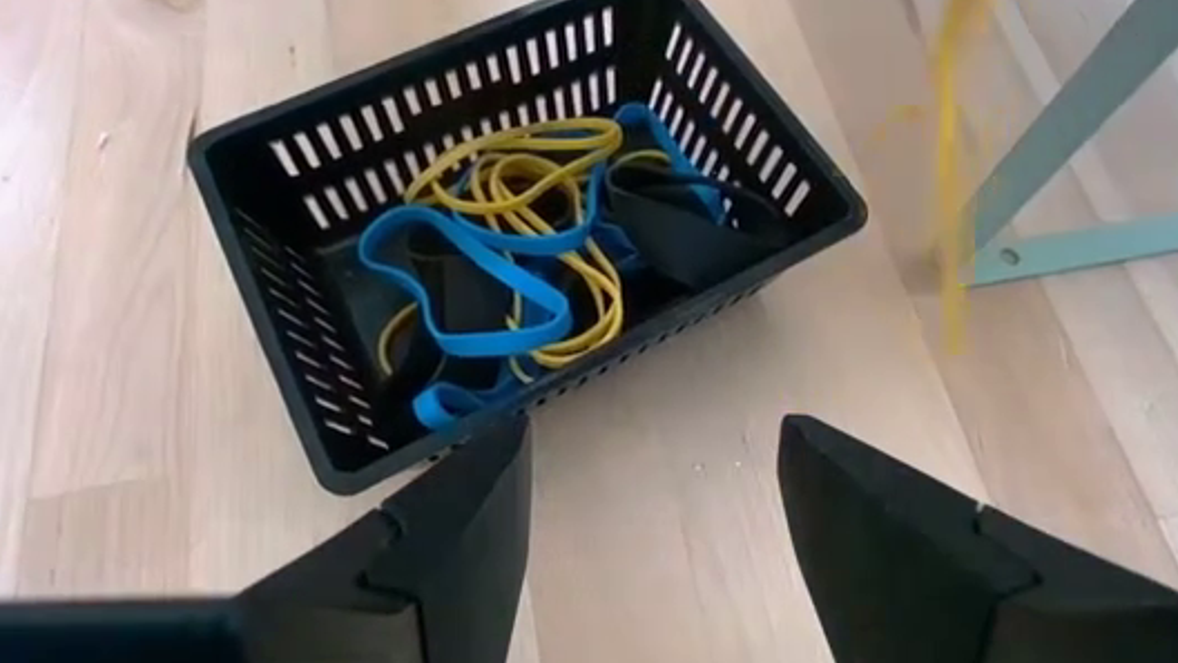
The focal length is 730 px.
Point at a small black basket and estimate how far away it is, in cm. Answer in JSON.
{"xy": [304, 168], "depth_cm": 22.1}
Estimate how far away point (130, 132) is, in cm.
26.6
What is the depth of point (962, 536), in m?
0.068
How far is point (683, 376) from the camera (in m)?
0.233
